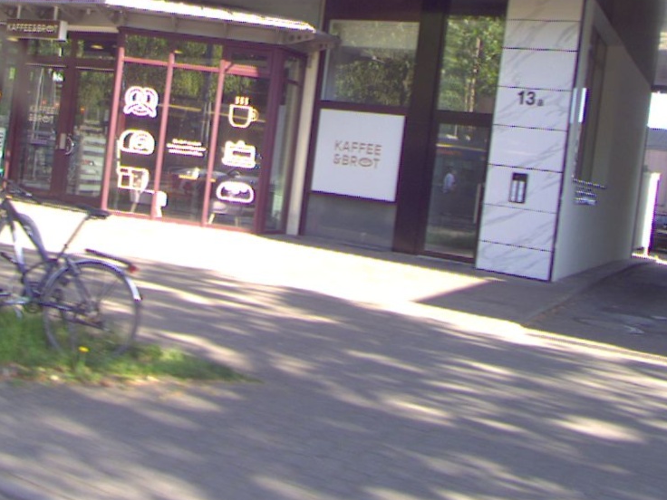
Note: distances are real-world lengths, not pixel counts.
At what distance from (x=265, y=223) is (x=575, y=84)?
5.22 m

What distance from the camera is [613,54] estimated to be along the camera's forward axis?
18086 mm

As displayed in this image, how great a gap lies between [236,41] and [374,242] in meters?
4.01

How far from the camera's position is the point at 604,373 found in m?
8.16

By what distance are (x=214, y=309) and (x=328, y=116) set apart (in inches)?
298

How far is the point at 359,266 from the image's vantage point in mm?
13064

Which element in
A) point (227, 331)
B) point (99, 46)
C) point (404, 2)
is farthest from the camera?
point (99, 46)

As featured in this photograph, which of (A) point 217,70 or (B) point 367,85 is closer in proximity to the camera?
(A) point 217,70

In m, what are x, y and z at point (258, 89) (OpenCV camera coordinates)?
(-1.24, -2.56, 14.68)

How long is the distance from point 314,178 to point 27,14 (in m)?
5.86

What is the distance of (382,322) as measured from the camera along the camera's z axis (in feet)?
29.7

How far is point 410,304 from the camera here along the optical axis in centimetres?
1028

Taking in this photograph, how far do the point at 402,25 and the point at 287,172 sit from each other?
122 inches

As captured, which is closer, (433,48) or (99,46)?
(433,48)

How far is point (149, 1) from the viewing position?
15360 millimetres

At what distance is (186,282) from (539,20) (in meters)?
7.23

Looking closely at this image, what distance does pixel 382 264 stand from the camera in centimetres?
1356

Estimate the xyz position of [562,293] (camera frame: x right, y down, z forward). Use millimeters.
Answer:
(3160, 563, 13297)

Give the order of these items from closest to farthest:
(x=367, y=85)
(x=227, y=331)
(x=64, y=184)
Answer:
1. (x=227, y=331)
2. (x=64, y=184)
3. (x=367, y=85)

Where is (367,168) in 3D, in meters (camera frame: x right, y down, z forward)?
(0.55, -1.34, 15.28)

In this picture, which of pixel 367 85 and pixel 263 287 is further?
pixel 367 85

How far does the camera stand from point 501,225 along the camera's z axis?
1416cm

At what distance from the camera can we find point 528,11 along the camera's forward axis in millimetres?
13899
